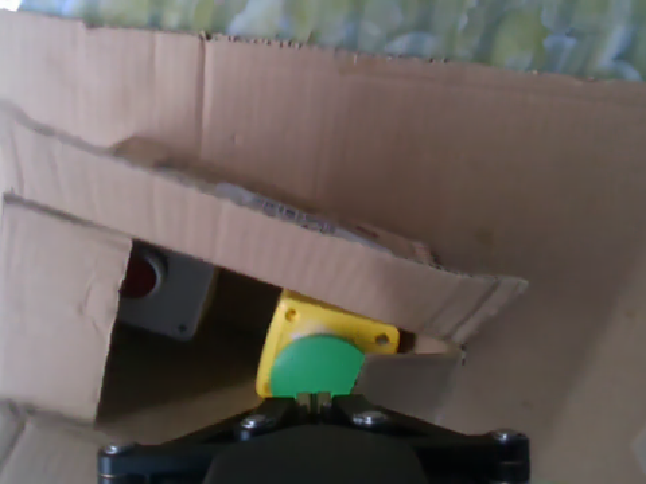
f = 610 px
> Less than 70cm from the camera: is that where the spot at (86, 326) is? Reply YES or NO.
YES
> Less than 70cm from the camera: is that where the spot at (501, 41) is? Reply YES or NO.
YES
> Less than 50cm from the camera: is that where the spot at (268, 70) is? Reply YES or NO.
YES
